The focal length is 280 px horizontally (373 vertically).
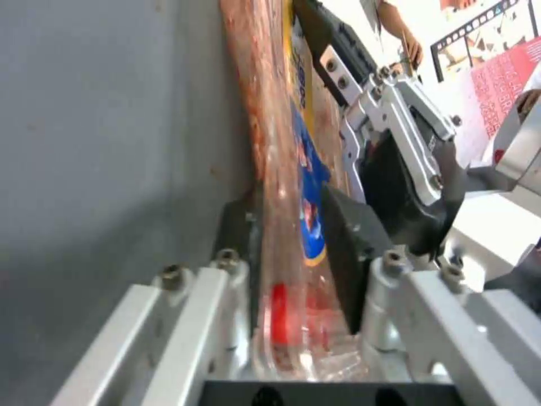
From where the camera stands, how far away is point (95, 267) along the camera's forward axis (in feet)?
0.326

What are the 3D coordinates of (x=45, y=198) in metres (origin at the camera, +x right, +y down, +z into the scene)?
(-0.076, -0.002, 0.092)

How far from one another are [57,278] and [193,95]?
96mm

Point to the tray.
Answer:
(282, 169)

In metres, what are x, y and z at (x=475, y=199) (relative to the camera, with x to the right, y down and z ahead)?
(0.109, -0.002, 0.145)

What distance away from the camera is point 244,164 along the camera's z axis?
178mm

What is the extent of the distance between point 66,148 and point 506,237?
204mm

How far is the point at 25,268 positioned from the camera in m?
0.085

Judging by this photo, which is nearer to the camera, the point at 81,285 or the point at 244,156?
the point at 81,285

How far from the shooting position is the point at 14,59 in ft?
0.309

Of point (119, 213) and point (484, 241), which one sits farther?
point (484, 241)

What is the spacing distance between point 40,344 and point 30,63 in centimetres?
7.3

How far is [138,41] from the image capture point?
0.135 metres

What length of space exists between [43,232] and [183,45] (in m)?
0.105

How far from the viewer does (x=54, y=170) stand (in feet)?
0.316

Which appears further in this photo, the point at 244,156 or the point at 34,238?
the point at 244,156

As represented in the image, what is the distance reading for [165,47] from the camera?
14.8 centimetres

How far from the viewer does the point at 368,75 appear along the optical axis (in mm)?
169
